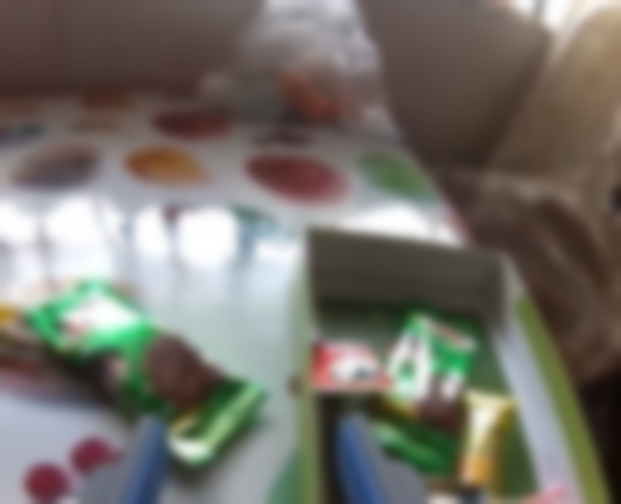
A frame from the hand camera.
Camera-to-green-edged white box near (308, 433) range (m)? 0.163
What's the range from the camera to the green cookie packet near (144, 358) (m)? 0.194
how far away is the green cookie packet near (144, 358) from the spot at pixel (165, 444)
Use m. 0.100
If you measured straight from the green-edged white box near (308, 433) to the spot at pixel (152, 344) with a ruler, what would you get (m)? 0.090
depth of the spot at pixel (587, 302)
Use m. 0.519
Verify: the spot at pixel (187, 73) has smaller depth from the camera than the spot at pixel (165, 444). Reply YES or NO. NO
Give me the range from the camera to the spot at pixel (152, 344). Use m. 0.200
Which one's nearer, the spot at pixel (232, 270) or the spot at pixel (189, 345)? spot at pixel (189, 345)
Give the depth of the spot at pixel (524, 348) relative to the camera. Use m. 0.248
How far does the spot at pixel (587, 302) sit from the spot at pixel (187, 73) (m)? 0.633
